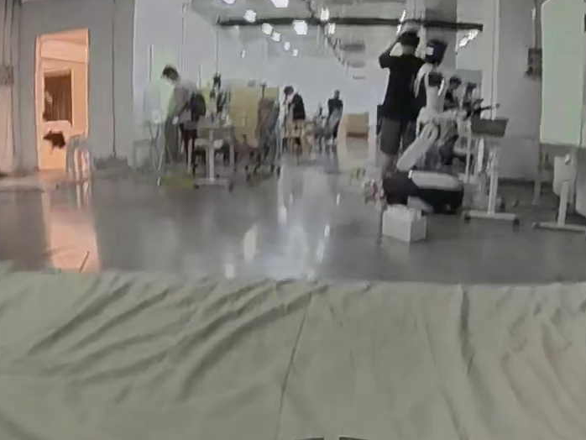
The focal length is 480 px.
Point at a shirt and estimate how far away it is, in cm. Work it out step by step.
Pixel: (400, 105)
Opposite edges: (397, 119), (402, 53)
Apparent size = √((402 − 397)² + (119 − 53)²) = 66 px
Physical size ≈ 61.4 cm
Depth = focal length × physical size ÷ apparent size = 480 × 61.4 ÷ 66 = 446.5 cm
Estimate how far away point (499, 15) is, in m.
5.33
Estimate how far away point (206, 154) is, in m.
5.62
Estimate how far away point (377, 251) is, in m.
3.08
